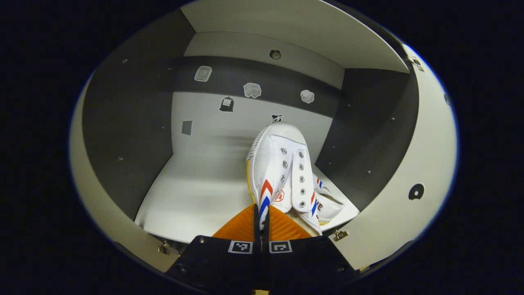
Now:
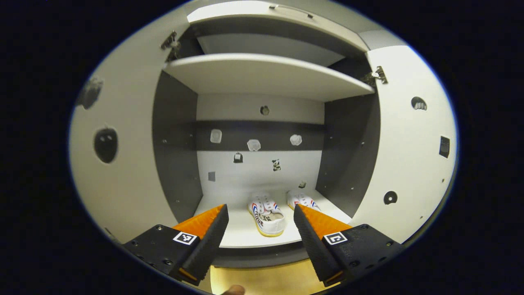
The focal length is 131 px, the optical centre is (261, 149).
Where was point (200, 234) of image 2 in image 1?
on the gripper
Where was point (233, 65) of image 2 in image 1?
out of view
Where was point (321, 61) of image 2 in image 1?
out of view
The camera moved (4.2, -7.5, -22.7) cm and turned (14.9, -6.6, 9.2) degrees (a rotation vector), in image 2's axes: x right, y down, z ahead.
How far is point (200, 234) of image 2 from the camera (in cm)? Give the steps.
Same point in image 1: it moves with the camera, so can't triangulate
Depth by eye ≈ 7.4 cm
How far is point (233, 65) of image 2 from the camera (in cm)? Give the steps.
Same point in image 1: out of view, so can't triangulate
Depth by eye ≈ 18.8 cm
